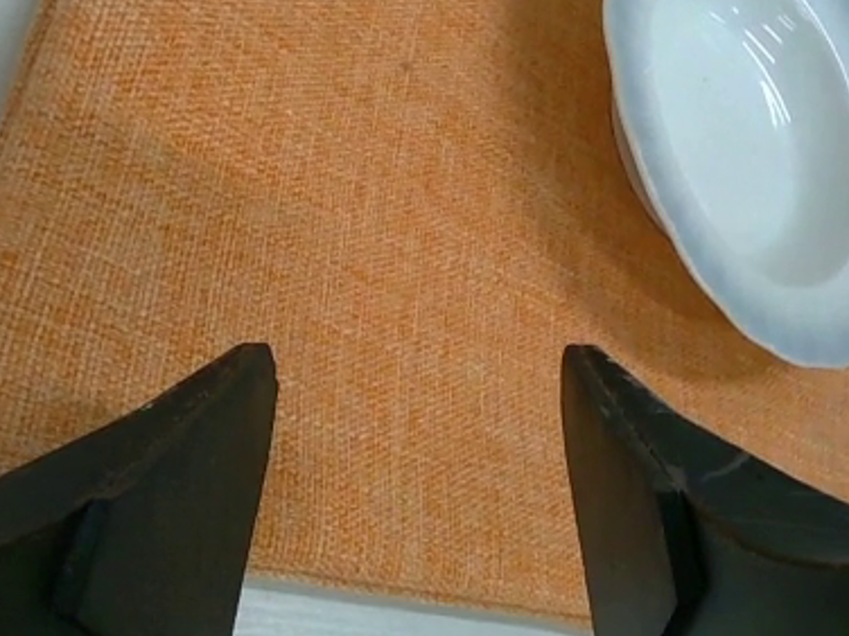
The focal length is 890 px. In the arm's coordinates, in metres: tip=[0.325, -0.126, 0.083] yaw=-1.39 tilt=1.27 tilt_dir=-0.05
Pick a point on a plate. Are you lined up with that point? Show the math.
Plate: at (762, 120)
Going straight down, the gripper lands at: (271, 408)
Offset right in the picture ≈ 0.199 m
Offset up in the picture ≈ 0.129 m
Picture right, in the arm's axes = (cos(yaw), sin(yaw)) = (cos(-1.39), sin(-1.39)) = (0.180, -0.984)
Picture up, in the arm's axes = (-sin(yaw), cos(yaw)) = (0.984, 0.180)
Move = offset right * picture right + offset up * picture up = 0.199 * (0.180, -0.984) + 0.129 * (0.984, 0.180) = (0.163, -0.173) m
New position = tip + move = (0.325, -0.126) + (0.163, -0.173) = (0.488, -0.299) m
Length of the move = sqrt(0.163^2 + (-0.173)^2) = 0.238 m
Lined up (within 0.02 m)? 0.238 >= 0.02, so no
